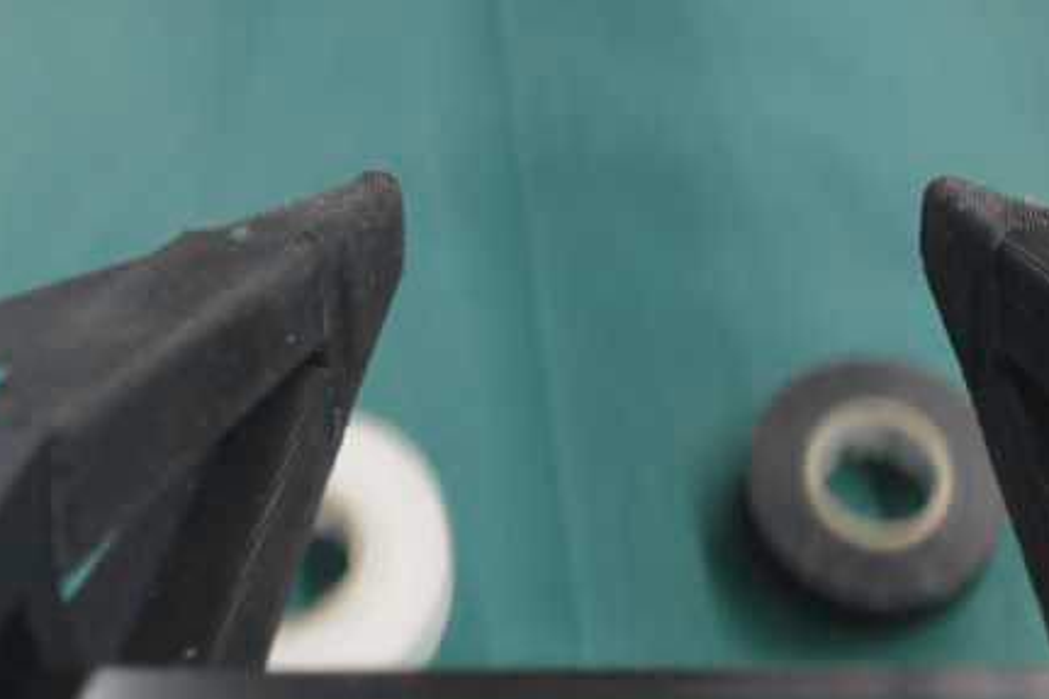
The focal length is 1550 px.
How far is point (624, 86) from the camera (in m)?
0.492
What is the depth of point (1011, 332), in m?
0.140
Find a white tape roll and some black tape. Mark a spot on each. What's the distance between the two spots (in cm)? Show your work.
White tape roll: at (378, 617), depth ~ 36.2 cm
Black tape: at (899, 415), depth ~ 39.9 cm
Gap in the image plane ~ 13.4 cm
Depth gap = 39.9 - 36.2 = 3.7 cm
Straight-line distance = sqrt(gap in the image plane**2 + depth gap**2) = sqrt(13.4**2 + 3.7**2) = 13.9 cm
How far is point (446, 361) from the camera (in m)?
0.427
